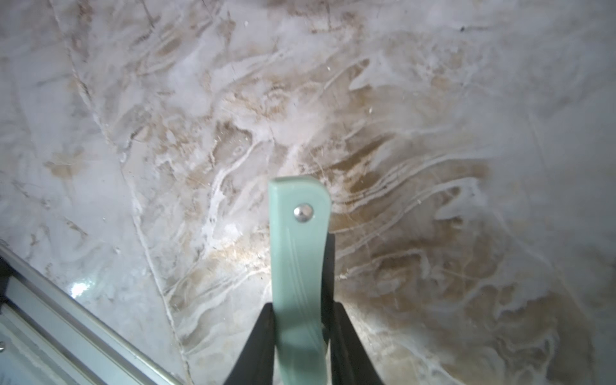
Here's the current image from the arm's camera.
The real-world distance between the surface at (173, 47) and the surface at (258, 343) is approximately 215 mm.
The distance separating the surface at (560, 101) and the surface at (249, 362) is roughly 187 mm.
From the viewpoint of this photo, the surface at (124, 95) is 194 mm away.
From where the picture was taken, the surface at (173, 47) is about 181 mm away.
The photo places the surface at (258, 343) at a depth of 71 mm.
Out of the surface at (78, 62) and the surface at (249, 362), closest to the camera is the surface at (249, 362).
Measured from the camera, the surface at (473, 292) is 123 mm away.
